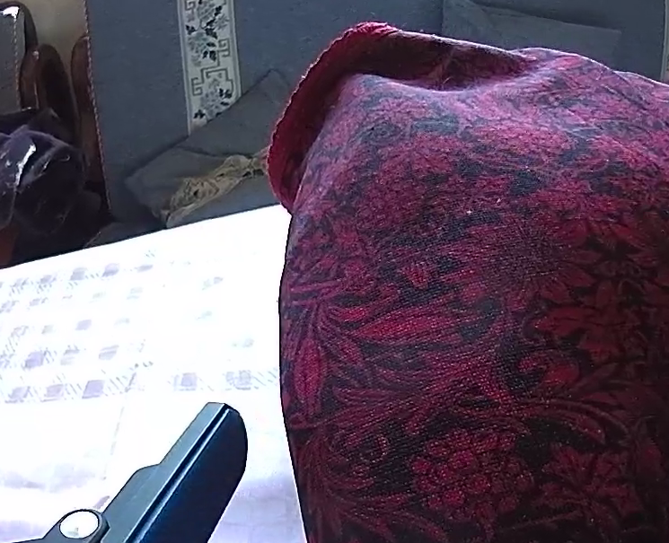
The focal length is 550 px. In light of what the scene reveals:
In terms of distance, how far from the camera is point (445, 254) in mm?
117

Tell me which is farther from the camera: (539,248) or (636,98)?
(636,98)

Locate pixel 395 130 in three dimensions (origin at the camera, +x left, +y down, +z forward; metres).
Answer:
(-0.015, -0.037, 0.141)

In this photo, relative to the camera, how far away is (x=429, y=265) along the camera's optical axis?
0.117 meters

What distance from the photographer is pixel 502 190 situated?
0.119m

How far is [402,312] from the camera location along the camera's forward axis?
0.372ft

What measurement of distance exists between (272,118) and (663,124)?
927 millimetres

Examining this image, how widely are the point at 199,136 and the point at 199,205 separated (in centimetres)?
18.7

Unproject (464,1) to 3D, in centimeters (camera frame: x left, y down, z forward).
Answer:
(-21.8, -49.1, 89.8)

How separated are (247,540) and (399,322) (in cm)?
10.3

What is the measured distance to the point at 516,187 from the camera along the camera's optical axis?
119 mm

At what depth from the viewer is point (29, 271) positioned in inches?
13.45

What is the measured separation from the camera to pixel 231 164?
0.999 metres

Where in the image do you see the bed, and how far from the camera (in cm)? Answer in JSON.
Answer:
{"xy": [8, 363], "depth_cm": 26.0}

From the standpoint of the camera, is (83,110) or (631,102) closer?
(631,102)

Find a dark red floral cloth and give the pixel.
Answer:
(547, 328)

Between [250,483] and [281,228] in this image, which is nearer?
[250,483]

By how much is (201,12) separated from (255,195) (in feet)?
1.307

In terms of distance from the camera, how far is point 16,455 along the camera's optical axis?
0.674 feet

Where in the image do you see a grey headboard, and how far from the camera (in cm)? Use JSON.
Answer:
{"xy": [421, 4], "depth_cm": 94.9}
